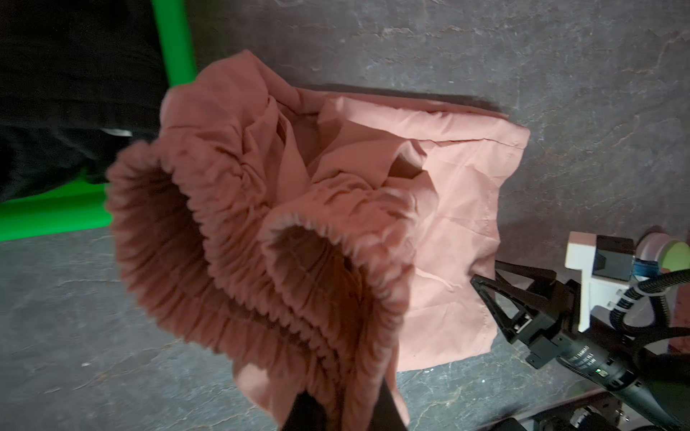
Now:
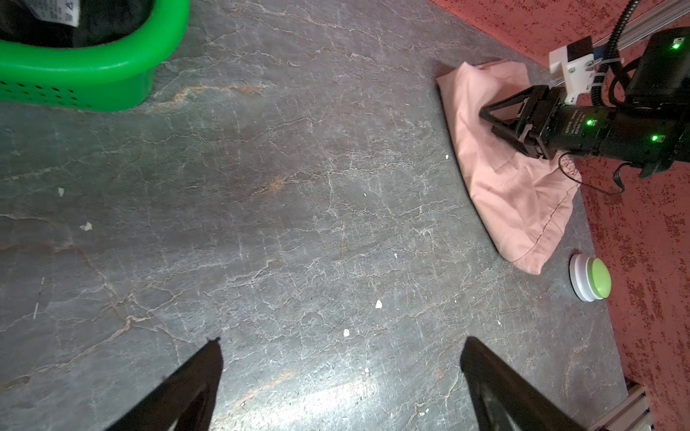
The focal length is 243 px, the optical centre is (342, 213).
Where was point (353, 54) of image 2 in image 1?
[385, 30]
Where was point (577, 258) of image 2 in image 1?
[652, 239]
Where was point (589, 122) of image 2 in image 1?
moved
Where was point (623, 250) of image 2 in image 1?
out of view
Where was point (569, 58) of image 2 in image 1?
moved
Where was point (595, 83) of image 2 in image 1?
moved
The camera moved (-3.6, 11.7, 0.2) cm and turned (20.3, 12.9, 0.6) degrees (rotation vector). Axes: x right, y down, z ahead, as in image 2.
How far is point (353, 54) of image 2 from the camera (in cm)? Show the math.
In image 1: (385, 30)
Lens distortion: small, but non-square pixels can throw off triangulation
Estimated depth ≈ 33.2 cm
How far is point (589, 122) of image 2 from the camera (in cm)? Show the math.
In image 1: it moved, so can't triangulate
Estimated depth ≈ 30.8 cm
